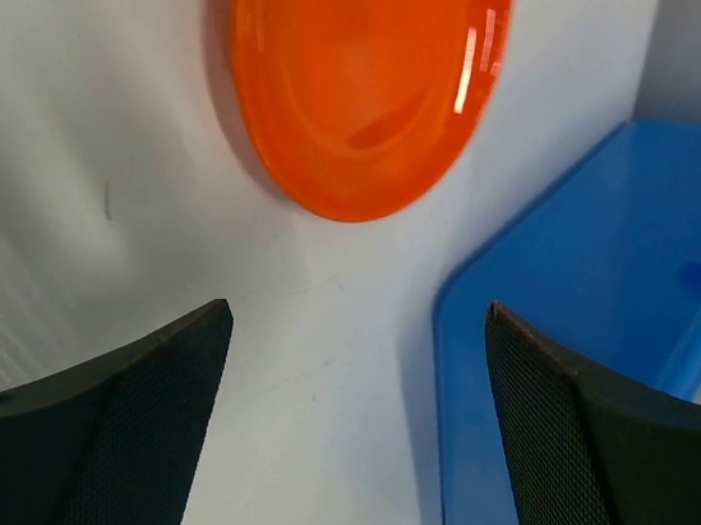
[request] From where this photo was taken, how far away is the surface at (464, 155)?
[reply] 28.7 cm or so.
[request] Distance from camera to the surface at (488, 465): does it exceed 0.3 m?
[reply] yes
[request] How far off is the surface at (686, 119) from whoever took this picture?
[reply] Approximately 45.1 cm.
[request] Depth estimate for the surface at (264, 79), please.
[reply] The depth is 16.2 cm.
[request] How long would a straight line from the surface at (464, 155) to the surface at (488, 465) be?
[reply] 24.2 cm
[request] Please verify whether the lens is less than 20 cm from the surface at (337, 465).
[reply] no
